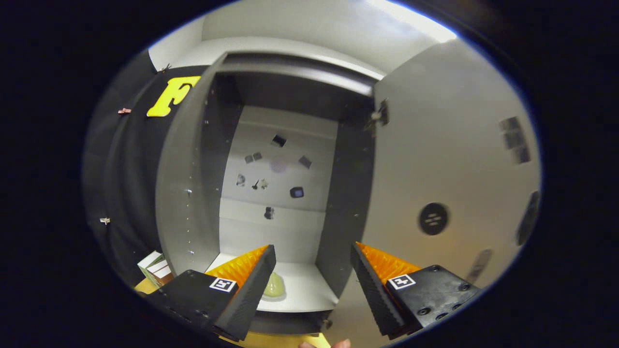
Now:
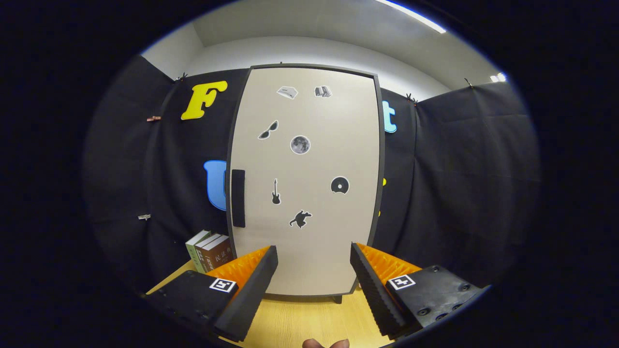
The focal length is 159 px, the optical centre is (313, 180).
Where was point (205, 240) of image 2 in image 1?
[155, 265]
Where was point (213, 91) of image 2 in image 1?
[187, 86]
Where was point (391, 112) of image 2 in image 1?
hidden
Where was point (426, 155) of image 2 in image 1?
hidden
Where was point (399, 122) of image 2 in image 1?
hidden
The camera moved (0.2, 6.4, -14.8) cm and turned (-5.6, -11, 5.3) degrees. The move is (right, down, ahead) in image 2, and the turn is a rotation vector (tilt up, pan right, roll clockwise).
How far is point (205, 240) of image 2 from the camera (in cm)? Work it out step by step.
Match in image 1: (155, 265)
Lens distortion: too large to triangulate
Depth by eye: about 48.0 cm
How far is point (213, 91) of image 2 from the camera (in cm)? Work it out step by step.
Match in image 1: (187, 86)
Lens distortion: too large to triangulate
Depth by eye: about 67.2 cm
